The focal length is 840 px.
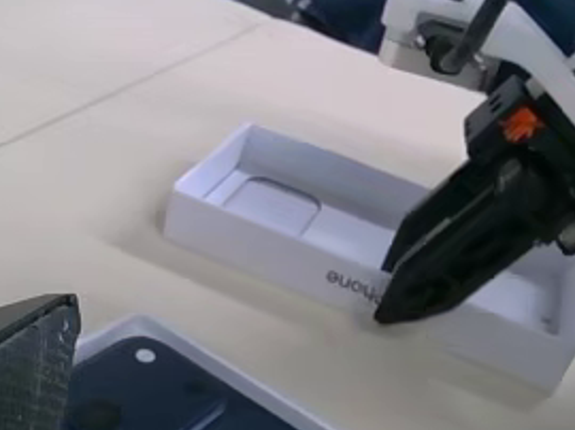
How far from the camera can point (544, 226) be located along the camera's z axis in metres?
0.30

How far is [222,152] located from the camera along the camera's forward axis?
0.40m

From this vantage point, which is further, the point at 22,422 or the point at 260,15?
the point at 260,15

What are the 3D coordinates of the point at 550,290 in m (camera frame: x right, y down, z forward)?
(0.122, 0.036, 0.393)

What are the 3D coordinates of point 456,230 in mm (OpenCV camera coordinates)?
(61, 6, 307)

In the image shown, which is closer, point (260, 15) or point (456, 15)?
point (456, 15)

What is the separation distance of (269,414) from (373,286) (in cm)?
10.0

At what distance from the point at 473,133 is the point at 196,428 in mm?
153

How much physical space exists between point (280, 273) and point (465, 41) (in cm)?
12.6

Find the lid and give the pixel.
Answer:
(333, 239)

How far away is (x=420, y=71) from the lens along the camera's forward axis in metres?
0.30

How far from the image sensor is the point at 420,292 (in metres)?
0.32

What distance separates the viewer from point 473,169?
32.8 cm

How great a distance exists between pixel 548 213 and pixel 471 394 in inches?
3.03

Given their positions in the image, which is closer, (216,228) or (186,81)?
(216,228)

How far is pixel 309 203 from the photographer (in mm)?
412

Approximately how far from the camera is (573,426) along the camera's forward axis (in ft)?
1.05

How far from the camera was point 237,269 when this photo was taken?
13.91 inches
